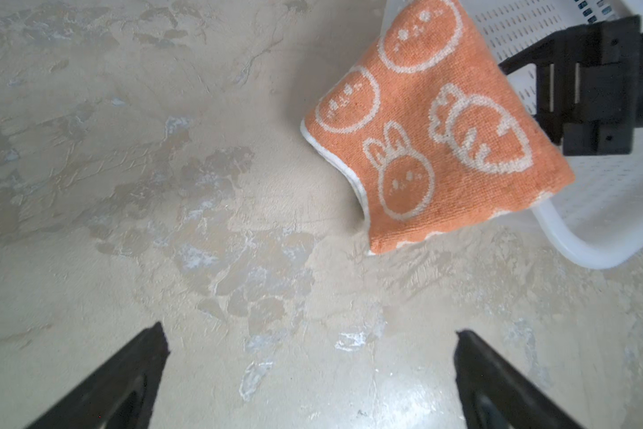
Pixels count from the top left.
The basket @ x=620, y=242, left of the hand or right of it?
right

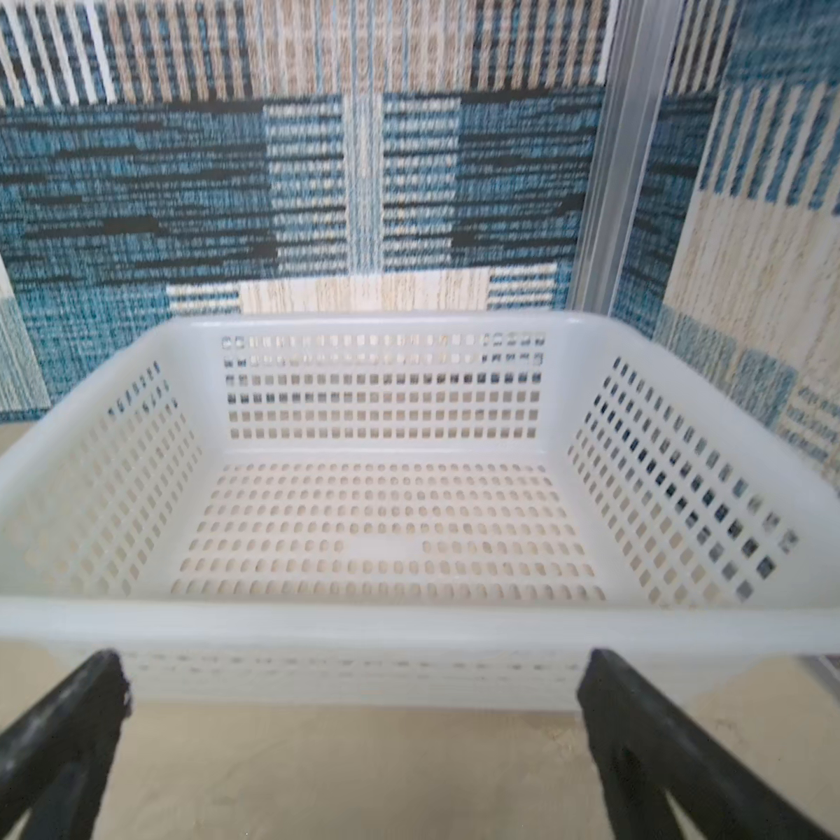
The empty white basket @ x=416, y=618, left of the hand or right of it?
right

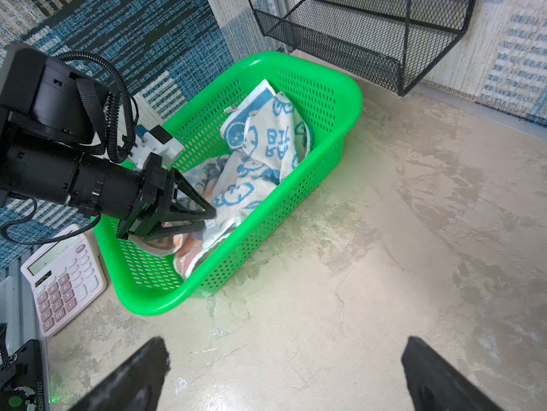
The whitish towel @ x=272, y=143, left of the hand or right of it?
left

